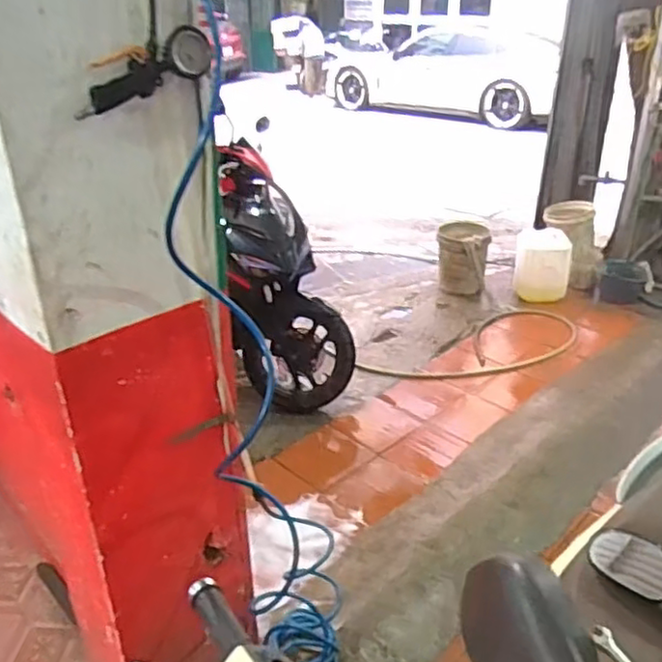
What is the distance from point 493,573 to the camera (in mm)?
444

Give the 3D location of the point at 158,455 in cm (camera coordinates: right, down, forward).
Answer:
(-33.7, 24.3, 128.5)

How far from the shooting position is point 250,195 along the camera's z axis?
258.7 cm

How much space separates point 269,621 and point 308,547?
0.969ft

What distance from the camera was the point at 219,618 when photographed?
26.88 inches

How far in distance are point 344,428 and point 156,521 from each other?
5.220 ft

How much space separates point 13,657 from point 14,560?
0.36 meters

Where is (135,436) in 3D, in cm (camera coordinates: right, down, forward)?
(-36.6, 19.8, 122.9)

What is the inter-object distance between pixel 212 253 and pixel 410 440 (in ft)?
5.55

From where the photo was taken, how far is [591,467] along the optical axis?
240.4cm

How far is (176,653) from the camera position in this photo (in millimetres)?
1451

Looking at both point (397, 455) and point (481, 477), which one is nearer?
point (481, 477)

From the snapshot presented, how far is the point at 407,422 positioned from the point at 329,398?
347 millimetres

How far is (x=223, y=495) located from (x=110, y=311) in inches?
20.92

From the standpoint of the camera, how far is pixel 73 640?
68.31 inches

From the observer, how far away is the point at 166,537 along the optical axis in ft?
4.45

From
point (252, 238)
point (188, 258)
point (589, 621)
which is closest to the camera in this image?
point (589, 621)

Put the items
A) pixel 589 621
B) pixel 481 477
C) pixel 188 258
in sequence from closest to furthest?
pixel 589 621, pixel 188 258, pixel 481 477

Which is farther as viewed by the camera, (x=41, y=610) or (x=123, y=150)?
(x=41, y=610)

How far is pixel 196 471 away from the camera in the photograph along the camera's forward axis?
4.481 ft

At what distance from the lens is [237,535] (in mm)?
1515

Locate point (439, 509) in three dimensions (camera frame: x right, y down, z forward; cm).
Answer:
(36.1, 59.2, 218.1)

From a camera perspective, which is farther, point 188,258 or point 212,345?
point 212,345
